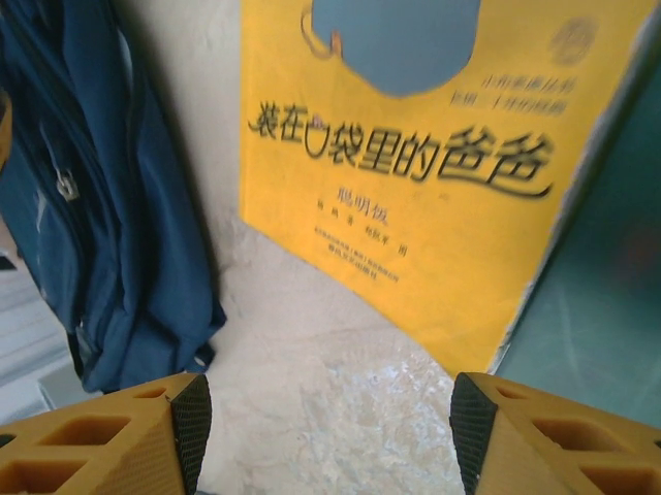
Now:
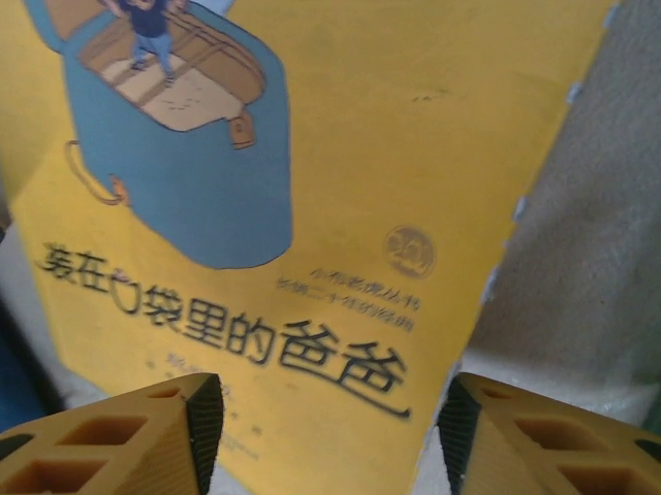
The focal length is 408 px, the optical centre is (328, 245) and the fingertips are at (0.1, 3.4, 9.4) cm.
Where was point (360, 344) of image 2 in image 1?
[514, 140]
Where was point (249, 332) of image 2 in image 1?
[416, 151]
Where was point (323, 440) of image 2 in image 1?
[463, 245]
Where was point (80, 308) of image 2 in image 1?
[272, 162]
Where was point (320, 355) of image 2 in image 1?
[476, 159]
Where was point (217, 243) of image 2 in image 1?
[406, 75]
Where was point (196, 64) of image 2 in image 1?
out of view
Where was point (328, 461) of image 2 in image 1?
[464, 266]
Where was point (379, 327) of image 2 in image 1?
[534, 118]
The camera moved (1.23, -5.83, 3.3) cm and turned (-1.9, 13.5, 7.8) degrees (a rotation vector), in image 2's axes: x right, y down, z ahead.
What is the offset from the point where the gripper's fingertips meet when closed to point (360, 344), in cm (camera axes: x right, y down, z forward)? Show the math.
In image 1: (514, 140)
Lens distortion: small
Without the rotation = (514, 140) rotated by (1.9, -13.5, -7.8) degrees = (393, 117)
Disparity in y = 117 - 344 = -227 px
Pixels from centre = 117 - 245 = -128 px
Depth = (focal length * move down - pixels from centre * move ahead) / disparity = (408 * (-5.83) - (-128) * 3.3) / (-227) = (-2378.64 - (-422.4)) / (-227) = -1956.24 / (-227) = 8.6 cm
Right of the camera = (x - centre x) * depth / focal length = (360 - 328) * 8.6 / 408 = 0.7 cm
Down from the camera = (y - centre y) * depth / focal length = (344 - 245) * 8.6 / 408 = 2.1 cm
Offset = (right, down, depth) - fingertips = (0.7, 2.1, 8.6) - (0.1, 3.4, 9.4) = (0.6, -1.3, -0.8) cm
Between the fingers? maybe
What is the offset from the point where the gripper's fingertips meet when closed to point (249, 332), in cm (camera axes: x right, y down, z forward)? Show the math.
In image 1: (416, 151)
Lens distortion: small
Without the rotation = (416, 151) rotated by (1.9, -13.5, -7.8) degrees = (305, 134)
Disparity in y = 134 - 332 = -198 px
Pixels from centre = 134 - 245 = -111 px
Depth = (focal length * move down - pixels from centre * move ahead) / disparity = (408 * (-5.83) - (-111) * 3.3) / (-198) = (-2378.64 - (-366.3)) / (-198) = -2012.34 / (-198) = 10.2 cm
Right of the camera = (x - centre x) * depth / focal length = (249 - 328) * 10.2 / 408 = -2.0 cm
Down from the camera = (y - centre y) * depth / focal length = (332 - 245) * 10.2 / 408 = 2.2 cm
Offset = (right, down, depth) - fingertips = (-2.0, 2.2, 10.2) - (0.1, 3.4, 9.4) = (-2.1, -1.2, 0.8) cm
Between the fingers? maybe
